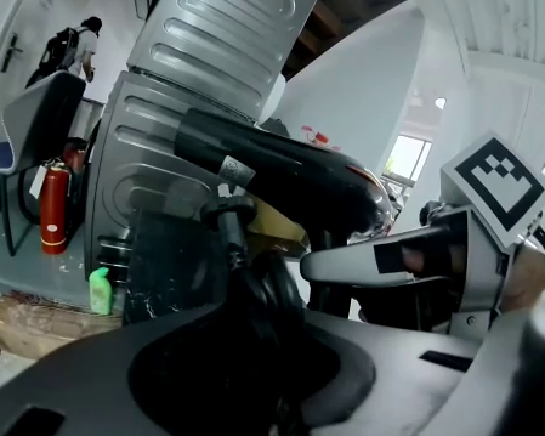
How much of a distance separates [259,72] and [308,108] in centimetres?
118.5

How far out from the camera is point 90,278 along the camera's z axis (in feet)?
1.426

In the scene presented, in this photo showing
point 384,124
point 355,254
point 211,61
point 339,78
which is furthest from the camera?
point 339,78

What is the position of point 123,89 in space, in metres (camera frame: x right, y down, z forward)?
(-0.410, -0.368, 0.347)

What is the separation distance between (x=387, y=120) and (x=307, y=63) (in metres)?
1.184

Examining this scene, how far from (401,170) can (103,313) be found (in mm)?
5943

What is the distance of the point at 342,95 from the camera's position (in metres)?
1.272

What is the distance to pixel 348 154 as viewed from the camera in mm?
1195

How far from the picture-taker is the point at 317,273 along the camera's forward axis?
142mm

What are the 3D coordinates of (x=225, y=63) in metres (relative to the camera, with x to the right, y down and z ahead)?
(-0.135, -0.485, 0.457)

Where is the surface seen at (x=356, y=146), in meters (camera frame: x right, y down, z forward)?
(0.577, -0.480, 1.163)

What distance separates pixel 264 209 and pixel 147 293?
0.718m

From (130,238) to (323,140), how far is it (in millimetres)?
930

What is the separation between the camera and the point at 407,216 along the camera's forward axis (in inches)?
60.04

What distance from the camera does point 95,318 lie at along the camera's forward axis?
1.524 ft

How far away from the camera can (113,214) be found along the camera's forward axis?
0.486 metres

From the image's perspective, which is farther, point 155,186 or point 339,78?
point 339,78

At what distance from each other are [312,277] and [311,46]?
6.676ft

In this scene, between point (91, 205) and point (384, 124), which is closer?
point (91, 205)

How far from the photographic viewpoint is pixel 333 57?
137.2cm

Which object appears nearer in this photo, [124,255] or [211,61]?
[211,61]

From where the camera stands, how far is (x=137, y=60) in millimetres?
326

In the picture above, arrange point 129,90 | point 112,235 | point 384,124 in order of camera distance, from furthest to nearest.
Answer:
point 384,124 → point 112,235 → point 129,90
